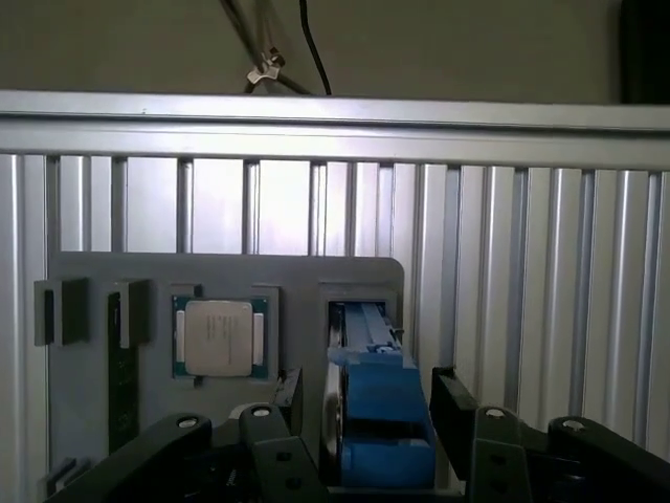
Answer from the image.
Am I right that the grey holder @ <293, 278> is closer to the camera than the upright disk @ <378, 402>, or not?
no
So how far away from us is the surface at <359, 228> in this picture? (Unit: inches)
9.7in
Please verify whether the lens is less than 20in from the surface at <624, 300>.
yes
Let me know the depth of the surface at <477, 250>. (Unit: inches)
9.7in
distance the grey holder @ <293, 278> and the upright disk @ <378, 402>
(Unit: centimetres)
12.9cm
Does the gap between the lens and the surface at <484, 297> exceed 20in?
no
